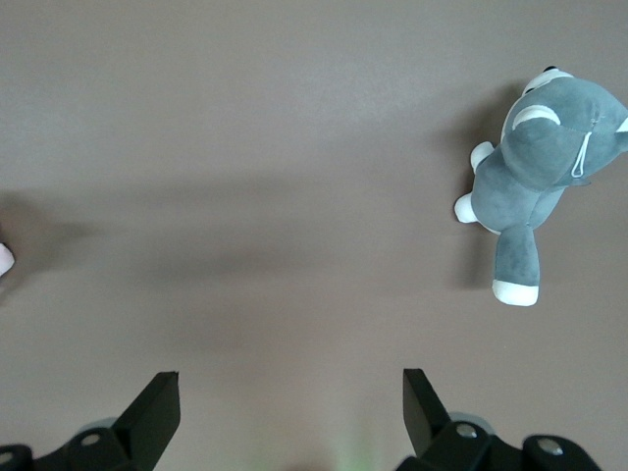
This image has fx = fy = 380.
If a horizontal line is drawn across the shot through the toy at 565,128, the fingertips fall below it.
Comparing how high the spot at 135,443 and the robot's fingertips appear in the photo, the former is lower.
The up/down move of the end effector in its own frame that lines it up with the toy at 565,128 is 14.0 cm up.
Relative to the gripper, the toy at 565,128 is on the right.
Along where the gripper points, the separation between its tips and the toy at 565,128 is 21.2 cm.
